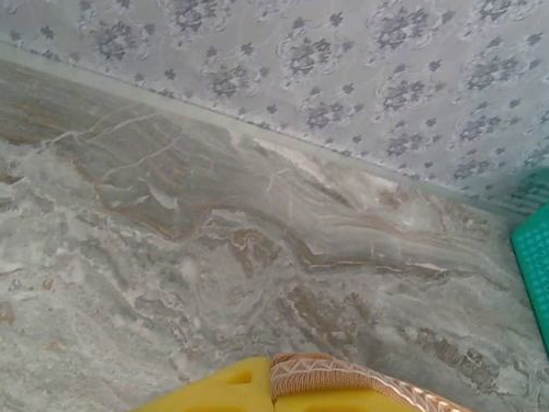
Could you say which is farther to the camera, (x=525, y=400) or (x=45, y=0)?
(x=525, y=400)

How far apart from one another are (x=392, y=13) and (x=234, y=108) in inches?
7.37

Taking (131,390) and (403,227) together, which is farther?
(403,227)

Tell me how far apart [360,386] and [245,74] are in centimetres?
40.2

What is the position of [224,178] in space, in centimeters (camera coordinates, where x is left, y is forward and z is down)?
(5.0, 43.4, -2.7)

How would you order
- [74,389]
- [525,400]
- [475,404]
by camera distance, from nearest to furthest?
[74,389] → [475,404] → [525,400]

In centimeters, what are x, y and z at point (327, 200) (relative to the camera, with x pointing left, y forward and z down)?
(-5.9, 48.4, -0.6)

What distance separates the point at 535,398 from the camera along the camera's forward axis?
1.620 feet

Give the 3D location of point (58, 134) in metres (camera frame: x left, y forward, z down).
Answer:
(0.189, 0.373, -0.062)

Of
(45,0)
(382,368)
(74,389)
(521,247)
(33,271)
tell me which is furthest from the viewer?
(521,247)

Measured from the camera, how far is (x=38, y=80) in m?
0.388

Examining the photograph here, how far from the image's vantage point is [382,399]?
0.071 metres

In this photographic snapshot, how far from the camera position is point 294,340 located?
1.274 ft

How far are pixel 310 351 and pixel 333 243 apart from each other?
12.0cm

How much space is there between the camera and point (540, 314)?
1.791 feet

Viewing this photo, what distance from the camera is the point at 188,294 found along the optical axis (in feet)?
1.189

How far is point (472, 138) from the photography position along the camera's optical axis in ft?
1.726

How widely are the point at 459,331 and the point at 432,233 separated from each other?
121mm

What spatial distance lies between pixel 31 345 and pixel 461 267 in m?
0.473

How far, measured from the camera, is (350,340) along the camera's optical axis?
41.5 cm

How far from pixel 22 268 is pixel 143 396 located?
130mm

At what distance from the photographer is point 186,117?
447mm

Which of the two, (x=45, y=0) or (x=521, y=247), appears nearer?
(x=45, y=0)
